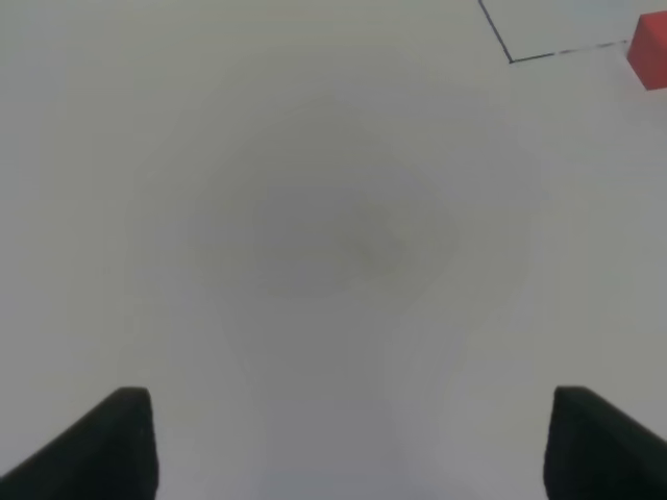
the spot at (225, 258) to the red cube located at (651, 50) straight line	13.7 in
the spot at (71, 106) to the spot at (44, 114) straight line	0.9 in
the spot at (499, 145) to the spot at (83, 33) straight line	15.3 in
